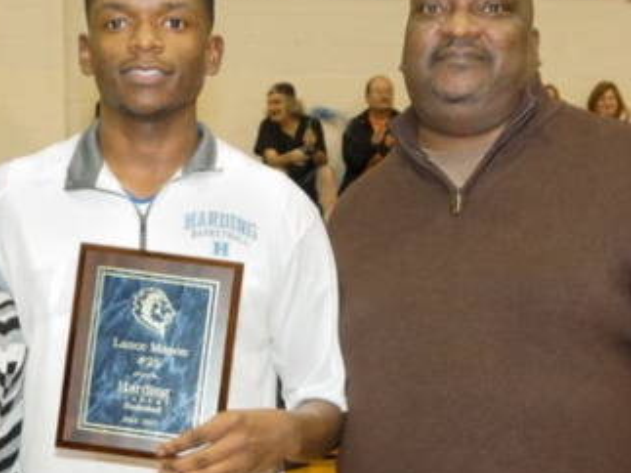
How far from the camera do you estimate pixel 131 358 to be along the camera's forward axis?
6.80ft

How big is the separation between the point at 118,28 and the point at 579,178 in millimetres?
896

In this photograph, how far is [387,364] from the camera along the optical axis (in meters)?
2.33

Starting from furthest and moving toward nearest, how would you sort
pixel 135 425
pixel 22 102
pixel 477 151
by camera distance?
pixel 22 102
pixel 477 151
pixel 135 425

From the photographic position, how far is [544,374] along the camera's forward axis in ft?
7.43

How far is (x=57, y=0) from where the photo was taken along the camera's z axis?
10637 mm

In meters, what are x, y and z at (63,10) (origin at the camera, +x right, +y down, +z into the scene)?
(-2.19, -1.96, 10.69)

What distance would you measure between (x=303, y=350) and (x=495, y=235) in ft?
1.37

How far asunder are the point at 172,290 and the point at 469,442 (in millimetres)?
629

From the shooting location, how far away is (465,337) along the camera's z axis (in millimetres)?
2287

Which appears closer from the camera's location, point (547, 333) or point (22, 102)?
point (547, 333)

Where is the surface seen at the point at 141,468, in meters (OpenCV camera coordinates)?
(-0.30, 0.40, 2.10)

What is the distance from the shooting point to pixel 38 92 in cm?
1067

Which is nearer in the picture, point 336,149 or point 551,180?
point 551,180

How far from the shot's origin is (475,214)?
237cm

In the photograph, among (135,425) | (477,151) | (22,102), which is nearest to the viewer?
(135,425)

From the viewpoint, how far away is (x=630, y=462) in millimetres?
2289

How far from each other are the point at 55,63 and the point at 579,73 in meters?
4.80

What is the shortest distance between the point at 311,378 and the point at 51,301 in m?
0.51

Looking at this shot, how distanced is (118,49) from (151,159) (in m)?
0.21

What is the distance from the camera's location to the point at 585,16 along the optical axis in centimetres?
1172

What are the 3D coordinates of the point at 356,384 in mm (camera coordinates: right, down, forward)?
(78, 282, 2361)
